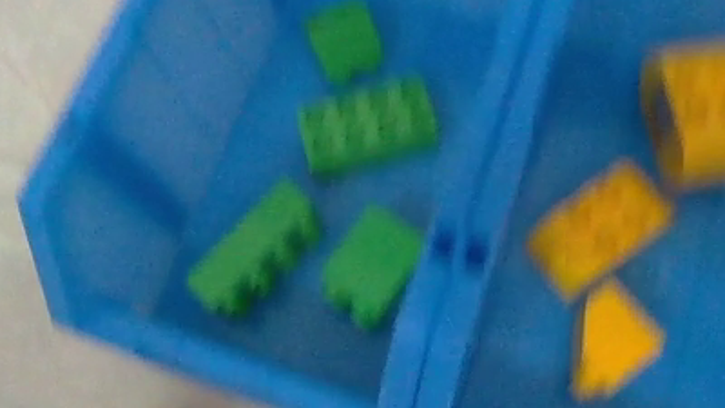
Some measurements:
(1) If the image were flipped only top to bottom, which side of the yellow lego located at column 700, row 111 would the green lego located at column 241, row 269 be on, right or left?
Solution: Left
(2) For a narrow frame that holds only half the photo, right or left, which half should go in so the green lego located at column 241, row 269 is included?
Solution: Left
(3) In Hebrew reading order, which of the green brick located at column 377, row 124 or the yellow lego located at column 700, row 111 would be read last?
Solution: The green brick
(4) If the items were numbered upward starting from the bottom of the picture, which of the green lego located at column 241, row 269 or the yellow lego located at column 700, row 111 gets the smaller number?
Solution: The green lego
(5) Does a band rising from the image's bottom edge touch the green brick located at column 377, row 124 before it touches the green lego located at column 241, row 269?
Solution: No
